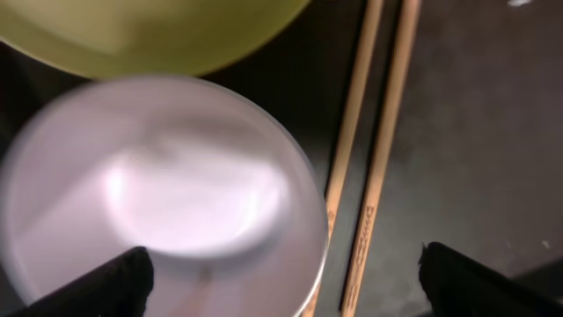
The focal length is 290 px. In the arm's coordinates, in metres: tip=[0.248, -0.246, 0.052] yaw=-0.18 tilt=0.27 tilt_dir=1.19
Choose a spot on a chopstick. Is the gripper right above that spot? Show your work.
Chopstick: at (391, 95)
Spot straight below the gripper: (276, 205)
Offset right in the image ≈ 0.058 m
Offset up in the image ≈ 0.056 m
Image right, in the arm's axes = (cos(yaw), sin(yaw)) = (cos(-0.18), sin(-0.18)) = (0.984, -0.179)
Image up, in the arm's axes = (-sin(yaw), cos(yaw)) = (0.179, 0.984)
Move = offset right * image right + offset up * image up = 0.058 * (0.984, -0.179) + 0.056 * (0.179, 0.984) = (0.067, 0.045) m
New position = tip + move = (0.248, -0.246) + (0.067, 0.045) = (0.315, -0.201) m
Length of the move = sqrt(0.067^2 + 0.045^2) = 0.081 m
Lined up (within 0.02 m)? 0.081 >= 0.02, so no
